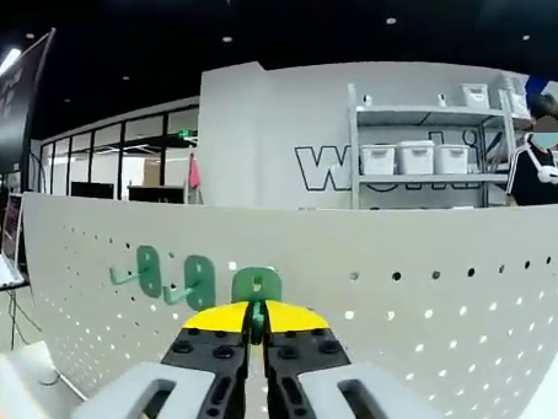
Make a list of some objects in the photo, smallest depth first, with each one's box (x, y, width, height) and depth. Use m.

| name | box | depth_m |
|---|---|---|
| white storage bin | [434, 144, 34, 30] | 1.618 |
| white storage bin | [397, 140, 37, 34] | 1.726 |
| white storage bin | [360, 144, 36, 32] | 1.849 |
| metal shelf | [356, 106, 147, 21] | 2.003 |

